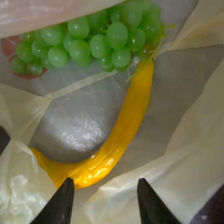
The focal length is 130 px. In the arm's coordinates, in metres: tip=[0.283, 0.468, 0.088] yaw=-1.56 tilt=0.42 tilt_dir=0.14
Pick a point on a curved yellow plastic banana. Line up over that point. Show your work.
Curved yellow plastic banana: at (128, 119)
Spot straight below the gripper: (107, 157)
Gap right in the picture ≈ 0.024 m
Gap up in the picture ≈ 0.040 m
Picture right, in the arm's axes = (cos(yaw), sin(yaw)) = (cos(-1.56), sin(-1.56)) = (0.011, -1.000)
Picture up, in the arm's axes = (-sin(yaw), cos(yaw)) = (1.000, 0.011)
Move = gap right * picture right + gap up * picture up = 0.024 * (0.011, -1.000) + 0.040 * (1.000, 0.011) = (0.040, -0.024) m
New position = tip + move = (0.283, 0.468) + (0.040, -0.024) = (0.323, 0.444) m
Distance to move = sqrt(0.040^2 + (-0.024)^2) = 0.047 m
Lined up to begin with (within 0.02 m)? 0.047 >= 0.02, so no
